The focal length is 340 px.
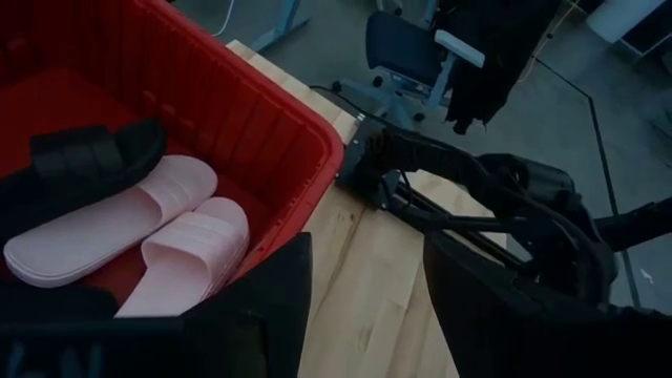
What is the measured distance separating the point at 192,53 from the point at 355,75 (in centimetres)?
222.0

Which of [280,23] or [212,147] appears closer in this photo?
[212,147]

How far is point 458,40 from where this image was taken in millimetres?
1497

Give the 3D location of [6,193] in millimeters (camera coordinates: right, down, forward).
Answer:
(-323, 1, 328)

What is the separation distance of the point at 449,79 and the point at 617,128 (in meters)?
3.782

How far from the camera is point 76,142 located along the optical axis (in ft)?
1.149

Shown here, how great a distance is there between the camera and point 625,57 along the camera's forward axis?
5506 mm

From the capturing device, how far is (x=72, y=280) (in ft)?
1.187

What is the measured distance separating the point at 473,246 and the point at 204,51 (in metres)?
0.613

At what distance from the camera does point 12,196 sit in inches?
13.00

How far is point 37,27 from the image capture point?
427mm

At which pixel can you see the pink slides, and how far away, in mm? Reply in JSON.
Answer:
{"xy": [138, 236], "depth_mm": 407}

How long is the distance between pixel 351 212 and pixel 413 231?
138 mm

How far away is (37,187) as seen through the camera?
0.337m

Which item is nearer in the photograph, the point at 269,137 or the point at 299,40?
the point at 269,137

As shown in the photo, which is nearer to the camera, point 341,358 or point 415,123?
point 341,358

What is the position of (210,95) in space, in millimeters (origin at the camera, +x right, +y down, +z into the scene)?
(-165, -126, 437)

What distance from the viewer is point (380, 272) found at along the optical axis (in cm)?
59.7
